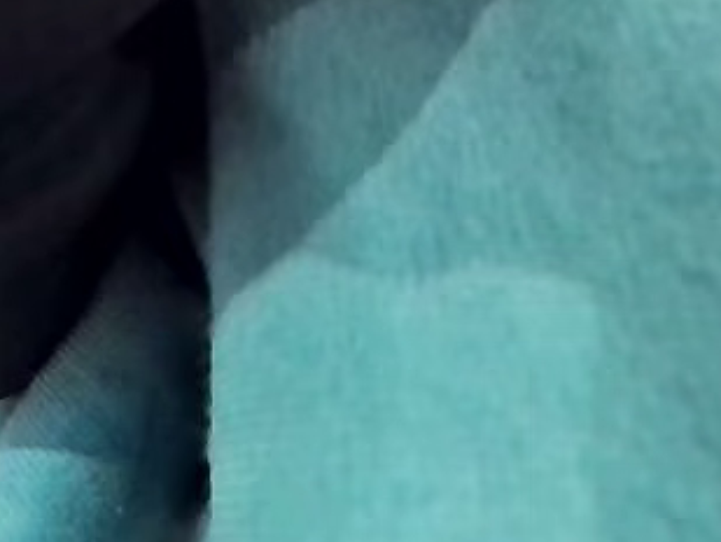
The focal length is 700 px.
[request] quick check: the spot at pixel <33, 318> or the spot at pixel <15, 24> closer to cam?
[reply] the spot at pixel <15, 24>
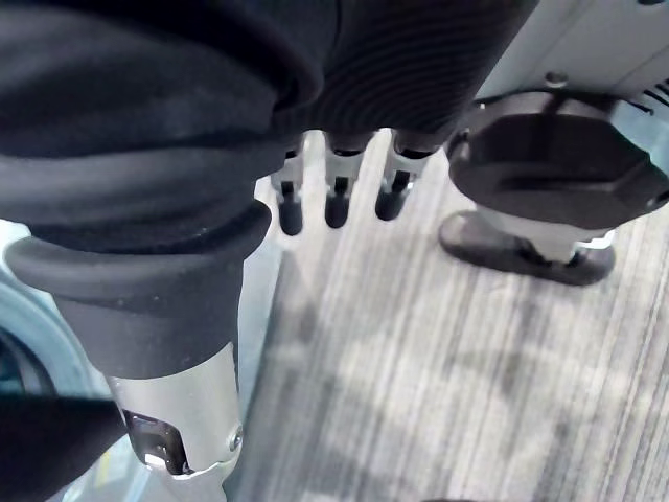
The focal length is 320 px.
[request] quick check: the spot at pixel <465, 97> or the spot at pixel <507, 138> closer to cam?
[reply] the spot at pixel <465, 97>
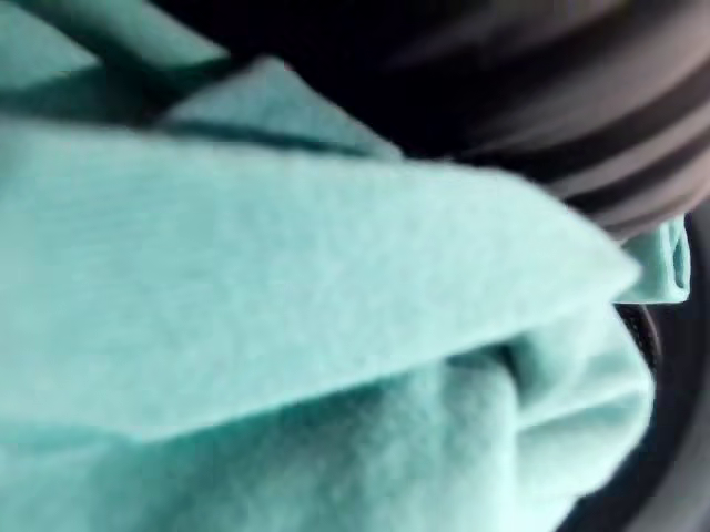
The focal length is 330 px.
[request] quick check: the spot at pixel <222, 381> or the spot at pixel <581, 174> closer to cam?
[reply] the spot at pixel <222, 381>
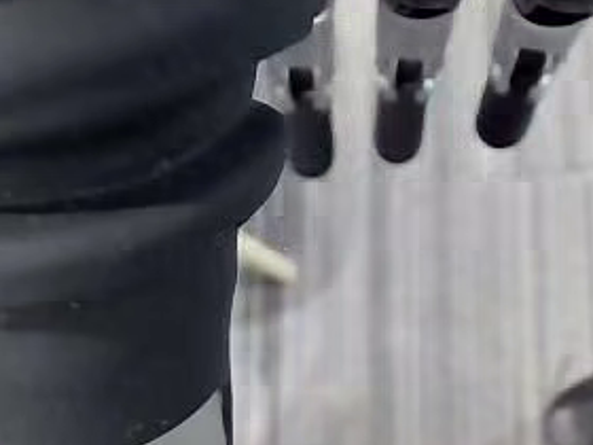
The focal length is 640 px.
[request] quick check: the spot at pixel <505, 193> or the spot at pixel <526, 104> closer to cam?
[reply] the spot at pixel <526, 104>
